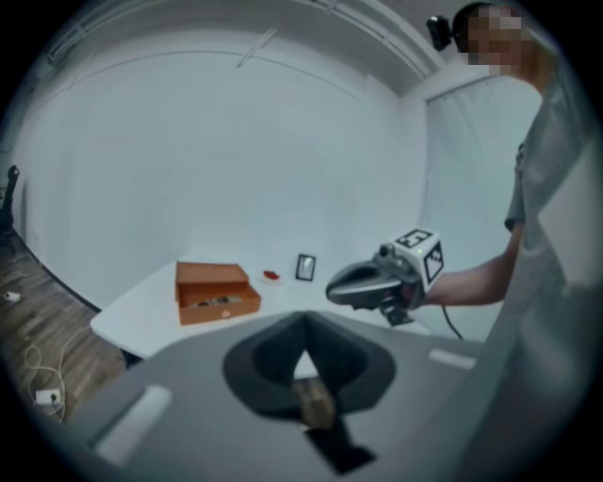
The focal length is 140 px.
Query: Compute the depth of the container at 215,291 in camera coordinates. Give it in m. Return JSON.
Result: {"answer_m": 0.43}
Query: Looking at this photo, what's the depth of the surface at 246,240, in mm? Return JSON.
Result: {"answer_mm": 751}
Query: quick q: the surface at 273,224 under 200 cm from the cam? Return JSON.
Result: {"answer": true}
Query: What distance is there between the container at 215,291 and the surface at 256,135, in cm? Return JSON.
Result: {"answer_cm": 80}
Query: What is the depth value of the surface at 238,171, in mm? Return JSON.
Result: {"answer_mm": 675}
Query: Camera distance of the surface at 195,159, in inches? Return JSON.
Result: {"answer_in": 24}
